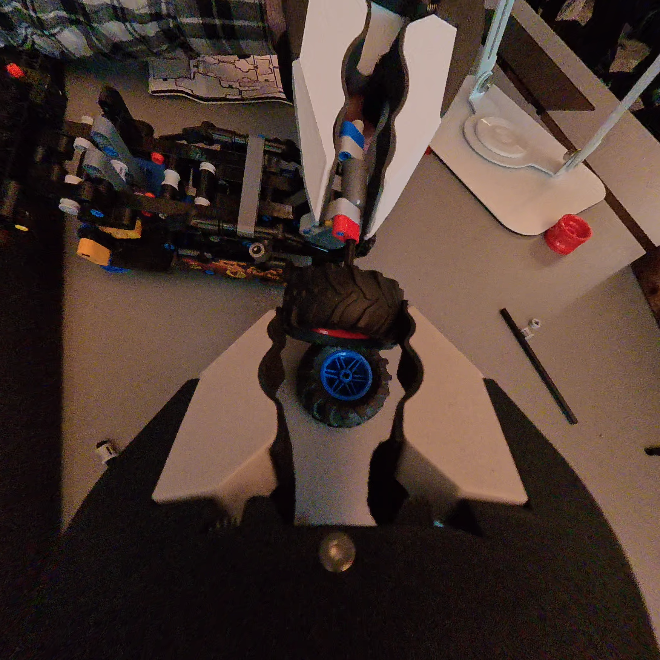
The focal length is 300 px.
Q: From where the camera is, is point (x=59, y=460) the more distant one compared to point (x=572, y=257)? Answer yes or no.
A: No
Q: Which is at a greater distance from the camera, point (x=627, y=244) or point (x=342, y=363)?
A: That would be point (x=627, y=244).
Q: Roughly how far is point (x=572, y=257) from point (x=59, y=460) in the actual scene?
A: roughly 407 mm
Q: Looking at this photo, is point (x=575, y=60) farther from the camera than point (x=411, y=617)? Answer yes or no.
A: Yes
